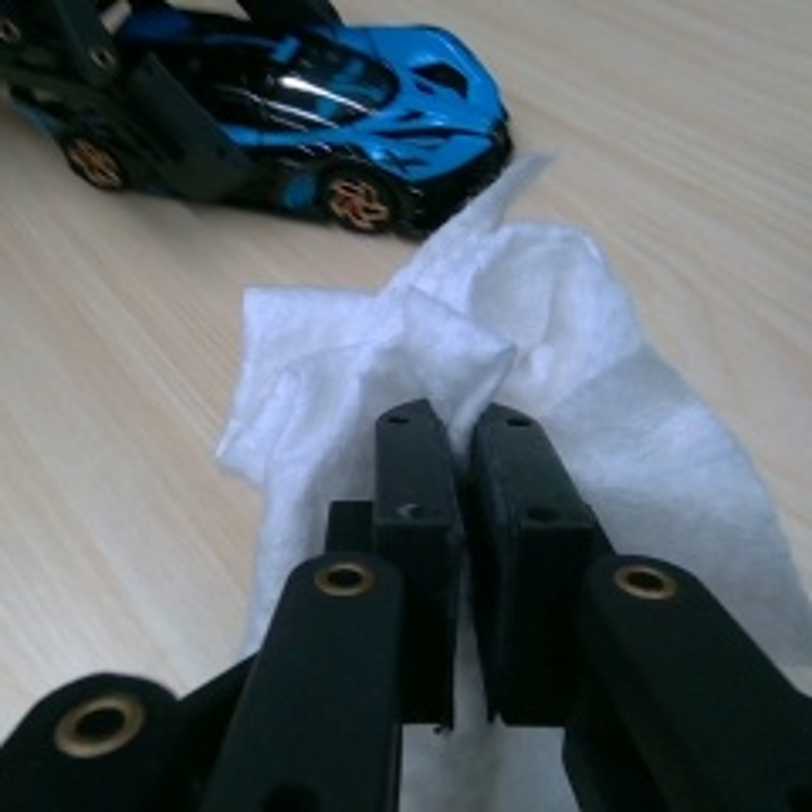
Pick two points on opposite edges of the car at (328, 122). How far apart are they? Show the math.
Actual size ≈ 14.4 cm
Edges: (13, 91), (508, 141)
Apparent size = sqrt((508 - 13)^2 + (141 - 91)^2) = 498 px
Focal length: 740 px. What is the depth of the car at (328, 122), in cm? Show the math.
Depth = focal length * actual size / apparent size = 740 * 14.4 / 498 = 21.4 cm
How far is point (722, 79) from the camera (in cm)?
23.4
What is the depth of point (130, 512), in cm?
16.7
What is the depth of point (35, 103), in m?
0.218
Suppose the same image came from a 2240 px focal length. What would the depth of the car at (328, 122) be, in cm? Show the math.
Depth = focal length * actual size / apparent size = 2240 * 14.4 / 498 = 64.8 cm
